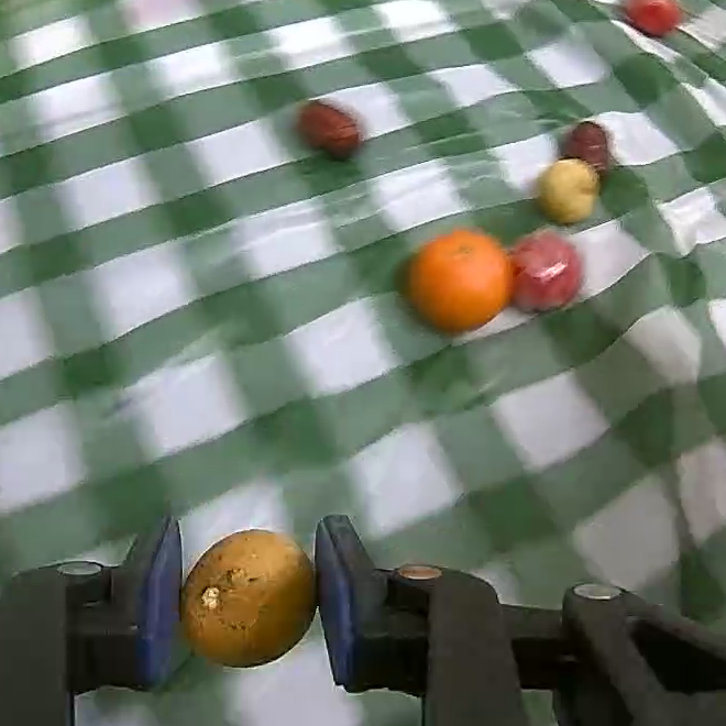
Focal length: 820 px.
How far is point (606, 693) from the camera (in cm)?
7.4
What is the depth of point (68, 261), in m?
0.334
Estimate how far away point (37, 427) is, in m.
0.294
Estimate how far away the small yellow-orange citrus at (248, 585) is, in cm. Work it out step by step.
Real size ≈ 2.3 cm
Endpoints: (248, 529), (248, 668)
Size in pixels = 668 - 529 = 139 px
Distance = focal length · real size / size in pixels = 820 · 2.3 / 139 = 13.6 cm
